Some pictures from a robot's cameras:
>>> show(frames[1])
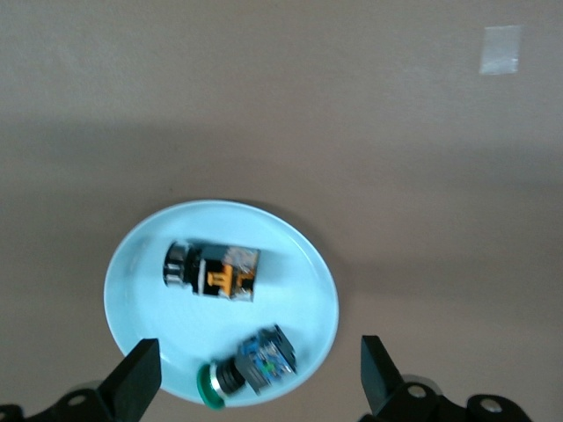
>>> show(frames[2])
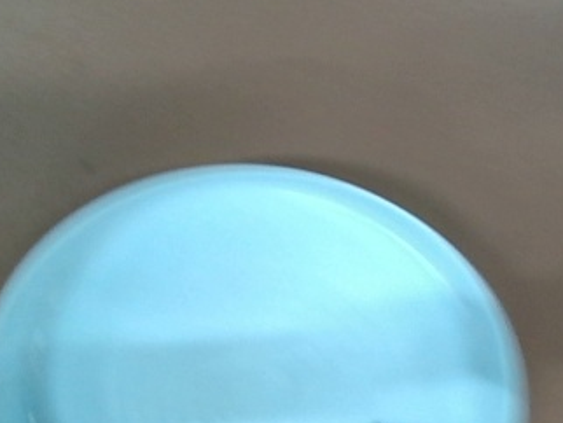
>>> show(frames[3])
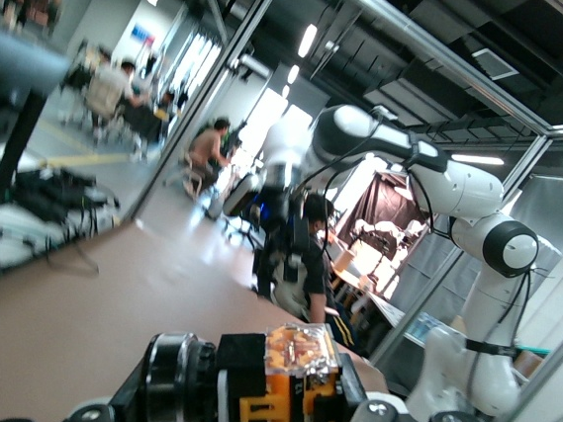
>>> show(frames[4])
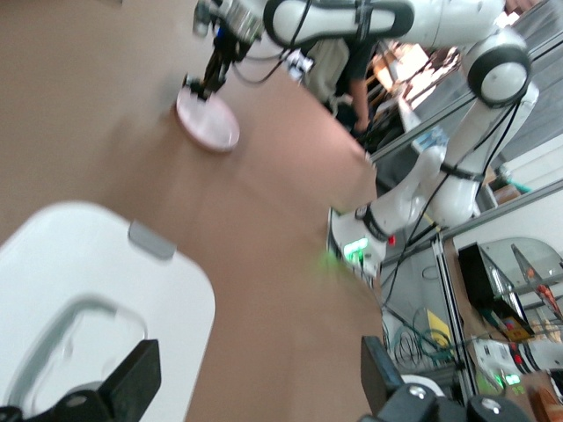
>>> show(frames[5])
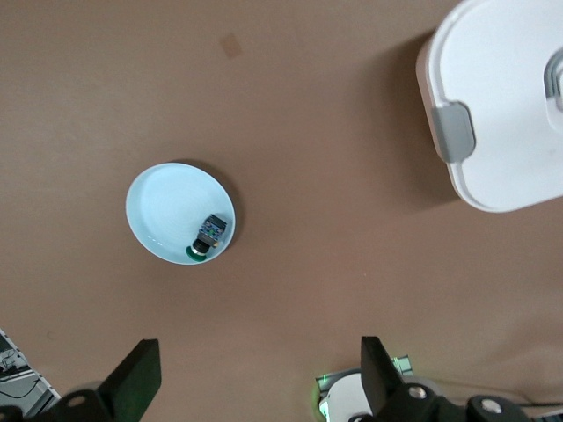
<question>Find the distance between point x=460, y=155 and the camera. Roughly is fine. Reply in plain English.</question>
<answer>It's about 0.39 m away.</answer>
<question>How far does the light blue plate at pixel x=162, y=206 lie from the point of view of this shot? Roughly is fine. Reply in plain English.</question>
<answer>The camera is 0.59 m from the light blue plate at pixel x=162, y=206.</answer>
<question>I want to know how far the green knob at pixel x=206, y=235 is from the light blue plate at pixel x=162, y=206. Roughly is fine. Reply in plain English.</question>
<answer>About 0.10 m.</answer>
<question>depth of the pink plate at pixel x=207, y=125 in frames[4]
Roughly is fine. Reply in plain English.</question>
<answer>0.87 m or so.</answer>
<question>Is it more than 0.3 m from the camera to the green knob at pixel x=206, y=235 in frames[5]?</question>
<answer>yes</answer>
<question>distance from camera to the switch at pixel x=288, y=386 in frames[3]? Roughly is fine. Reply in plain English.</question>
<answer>The depth is 0.12 m.</answer>
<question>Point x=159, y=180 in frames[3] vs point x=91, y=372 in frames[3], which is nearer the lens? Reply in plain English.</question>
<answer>The nearer one is point x=91, y=372 in frames[3].</answer>
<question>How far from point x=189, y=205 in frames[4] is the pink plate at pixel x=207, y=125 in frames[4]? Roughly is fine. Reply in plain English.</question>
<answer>I'd say 0.26 m.</answer>
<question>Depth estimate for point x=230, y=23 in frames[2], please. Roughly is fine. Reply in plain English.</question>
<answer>Looks like 0.21 m.</answer>
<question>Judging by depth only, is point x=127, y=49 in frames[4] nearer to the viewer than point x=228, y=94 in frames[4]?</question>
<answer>yes</answer>
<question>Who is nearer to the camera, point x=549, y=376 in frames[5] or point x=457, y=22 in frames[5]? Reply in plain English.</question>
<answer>Pretty sure it's point x=457, y=22 in frames[5].</answer>
